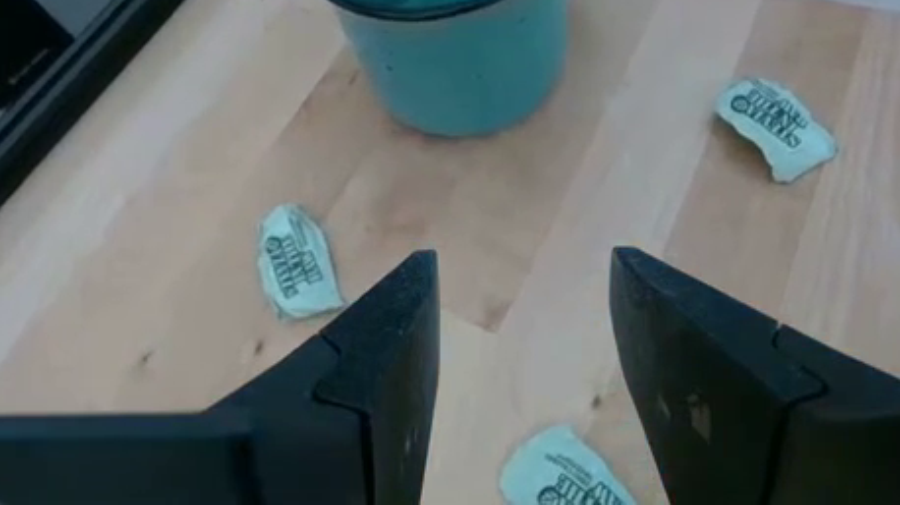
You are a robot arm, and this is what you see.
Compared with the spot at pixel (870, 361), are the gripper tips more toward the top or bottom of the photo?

The gripper tips are closer to the top edge than the spot at pixel (870, 361).

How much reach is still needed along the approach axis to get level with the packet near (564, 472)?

Estimated 77 millimetres.

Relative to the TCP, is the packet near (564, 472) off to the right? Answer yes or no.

yes

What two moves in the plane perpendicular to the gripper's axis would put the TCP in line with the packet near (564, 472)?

Go 26 millimetres right and 126 millimetres down.

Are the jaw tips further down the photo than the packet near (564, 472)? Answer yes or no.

No.

